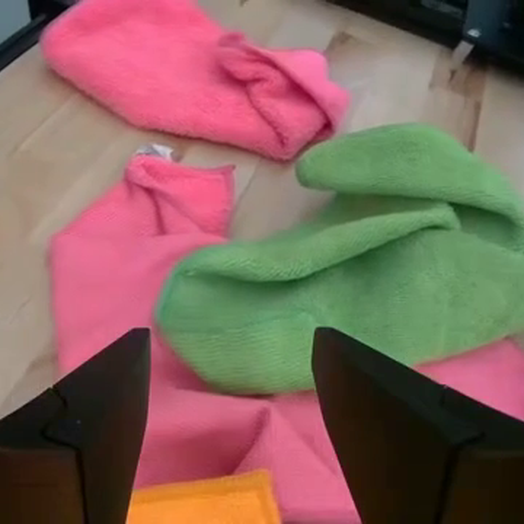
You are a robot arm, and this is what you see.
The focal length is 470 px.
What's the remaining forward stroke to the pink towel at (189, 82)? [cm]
approximately 25.9 centimeters

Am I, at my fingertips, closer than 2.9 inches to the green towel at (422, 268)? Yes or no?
no

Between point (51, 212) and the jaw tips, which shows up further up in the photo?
point (51, 212)

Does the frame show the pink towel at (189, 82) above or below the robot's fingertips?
above

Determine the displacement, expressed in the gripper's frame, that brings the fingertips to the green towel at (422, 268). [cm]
right 10.0 centimeters, down 2.7 centimeters, forward 11.9 centimeters

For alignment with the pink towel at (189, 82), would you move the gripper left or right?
left

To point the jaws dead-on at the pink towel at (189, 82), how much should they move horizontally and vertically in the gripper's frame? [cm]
left 1.5 centimeters, up 5.9 centimeters

